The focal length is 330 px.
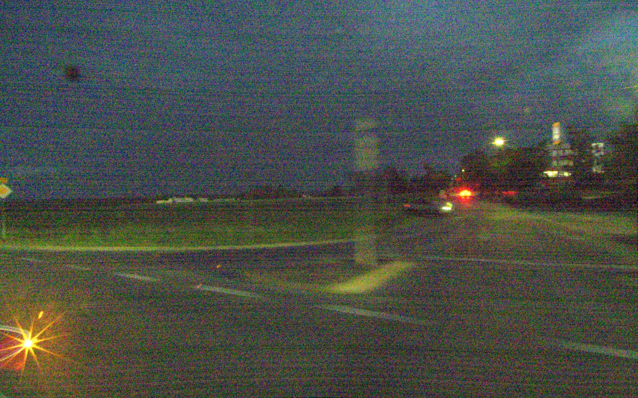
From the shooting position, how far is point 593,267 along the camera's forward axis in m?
8.10

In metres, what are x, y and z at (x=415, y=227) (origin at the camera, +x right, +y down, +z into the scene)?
(6.74, 1.52, 22.89)

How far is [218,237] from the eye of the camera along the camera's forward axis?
14821mm

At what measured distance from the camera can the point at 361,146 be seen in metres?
8.26

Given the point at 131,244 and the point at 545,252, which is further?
the point at 131,244

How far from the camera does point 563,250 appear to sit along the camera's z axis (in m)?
10.9

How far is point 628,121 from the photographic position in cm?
3591

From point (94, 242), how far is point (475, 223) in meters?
23.2

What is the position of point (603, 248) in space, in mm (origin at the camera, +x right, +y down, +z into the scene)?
(9543, 1413, 10958)

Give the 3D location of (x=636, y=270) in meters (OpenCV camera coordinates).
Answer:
(7.38, 1.46, 7.58)

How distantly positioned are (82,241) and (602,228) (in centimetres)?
2666

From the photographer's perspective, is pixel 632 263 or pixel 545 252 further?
pixel 545 252

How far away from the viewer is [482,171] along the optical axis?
251ft

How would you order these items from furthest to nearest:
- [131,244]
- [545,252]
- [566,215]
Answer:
[566,215]
[131,244]
[545,252]

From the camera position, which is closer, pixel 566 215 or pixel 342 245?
pixel 342 245

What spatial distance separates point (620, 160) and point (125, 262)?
43747 mm

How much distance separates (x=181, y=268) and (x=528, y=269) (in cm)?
891

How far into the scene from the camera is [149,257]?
10.9 metres

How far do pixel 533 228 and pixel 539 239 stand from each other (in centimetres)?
588

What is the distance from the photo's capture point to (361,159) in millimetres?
8236

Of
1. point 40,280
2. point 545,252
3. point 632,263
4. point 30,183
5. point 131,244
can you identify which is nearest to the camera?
point 40,280

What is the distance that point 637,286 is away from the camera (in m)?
6.17

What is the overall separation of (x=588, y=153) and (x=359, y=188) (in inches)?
3721
